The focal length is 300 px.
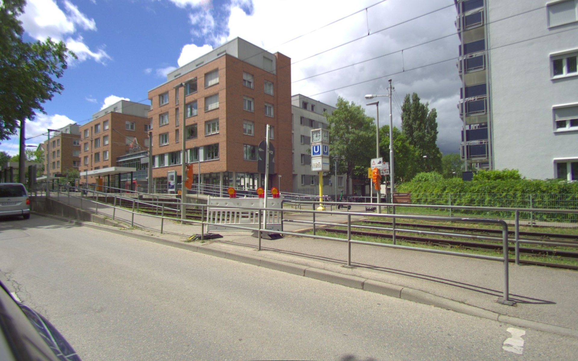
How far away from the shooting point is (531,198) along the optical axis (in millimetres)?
11802

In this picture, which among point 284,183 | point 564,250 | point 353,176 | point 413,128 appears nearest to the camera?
point 564,250

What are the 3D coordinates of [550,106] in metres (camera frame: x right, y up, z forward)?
(14.11, 3.75, 15.96)

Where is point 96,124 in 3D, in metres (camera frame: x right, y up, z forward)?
(-37.09, 10.51, 59.37)

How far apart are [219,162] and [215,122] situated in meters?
4.64

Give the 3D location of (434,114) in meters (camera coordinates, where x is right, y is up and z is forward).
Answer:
(37.58, 15.94, 75.33)

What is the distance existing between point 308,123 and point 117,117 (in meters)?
35.7

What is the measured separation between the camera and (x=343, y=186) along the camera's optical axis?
53.5 m

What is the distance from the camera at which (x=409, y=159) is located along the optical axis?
5230 cm

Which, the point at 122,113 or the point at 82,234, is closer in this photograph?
the point at 82,234

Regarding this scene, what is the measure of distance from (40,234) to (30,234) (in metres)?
0.37

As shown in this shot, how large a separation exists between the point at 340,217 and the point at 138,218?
8.57 meters

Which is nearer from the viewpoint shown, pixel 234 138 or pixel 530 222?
pixel 530 222

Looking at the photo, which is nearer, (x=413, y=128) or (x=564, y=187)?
(x=564, y=187)

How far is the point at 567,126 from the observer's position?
15570mm

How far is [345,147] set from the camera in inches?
1412

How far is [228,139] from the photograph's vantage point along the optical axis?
108 ft

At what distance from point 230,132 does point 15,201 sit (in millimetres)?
21214

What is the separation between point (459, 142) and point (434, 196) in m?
5.73

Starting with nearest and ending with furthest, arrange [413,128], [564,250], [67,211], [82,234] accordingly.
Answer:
[564,250], [82,234], [67,211], [413,128]

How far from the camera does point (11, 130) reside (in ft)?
62.9

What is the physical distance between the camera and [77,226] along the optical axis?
38.2ft

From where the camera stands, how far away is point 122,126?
55.9m
